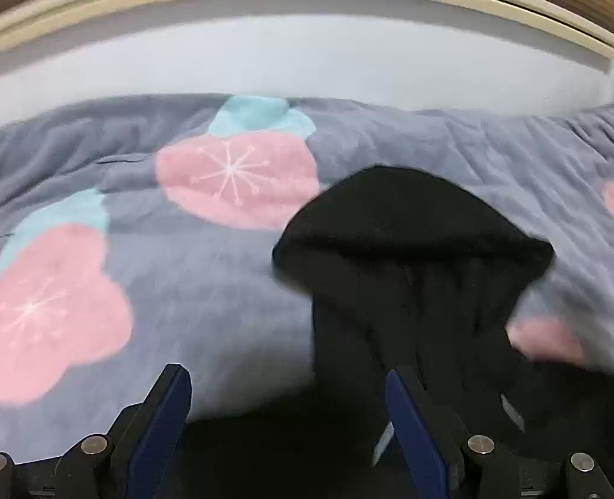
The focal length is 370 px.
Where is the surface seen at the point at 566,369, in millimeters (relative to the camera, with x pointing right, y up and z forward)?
(315, -137, 345)

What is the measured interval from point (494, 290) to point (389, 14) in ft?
1.524

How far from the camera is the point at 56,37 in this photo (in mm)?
417

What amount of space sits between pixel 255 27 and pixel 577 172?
0.642m

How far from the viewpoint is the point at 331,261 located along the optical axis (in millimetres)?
395

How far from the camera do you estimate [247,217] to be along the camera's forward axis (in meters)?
0.479

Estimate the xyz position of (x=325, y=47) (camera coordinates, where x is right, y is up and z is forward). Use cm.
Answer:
(3.4, 34.1, 55.4)

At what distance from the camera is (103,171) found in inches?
19.67

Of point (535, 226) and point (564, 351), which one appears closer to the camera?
point (564, 351)

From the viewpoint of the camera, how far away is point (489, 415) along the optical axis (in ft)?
1.039

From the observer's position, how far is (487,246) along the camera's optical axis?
0.414 metres

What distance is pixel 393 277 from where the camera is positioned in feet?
1.337

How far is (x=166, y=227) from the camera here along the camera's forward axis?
0.451m

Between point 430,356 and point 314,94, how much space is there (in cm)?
48.8

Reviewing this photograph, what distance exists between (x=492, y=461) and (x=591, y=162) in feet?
2.544

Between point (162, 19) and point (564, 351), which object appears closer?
point (564, 351)

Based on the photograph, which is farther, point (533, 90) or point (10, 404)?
point (533, 90)

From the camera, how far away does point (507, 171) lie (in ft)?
1.889

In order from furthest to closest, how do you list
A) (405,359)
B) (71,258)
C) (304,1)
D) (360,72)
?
(360,72)
(304,1)
(71,258)
(405,359)

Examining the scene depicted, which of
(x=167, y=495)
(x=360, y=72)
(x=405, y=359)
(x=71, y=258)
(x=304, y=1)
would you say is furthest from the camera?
(x=360, y=72)

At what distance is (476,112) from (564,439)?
1.982ft

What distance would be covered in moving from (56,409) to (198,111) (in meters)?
0.493

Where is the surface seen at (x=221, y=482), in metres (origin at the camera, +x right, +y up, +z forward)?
(-0.072, -0.198, 0.263)
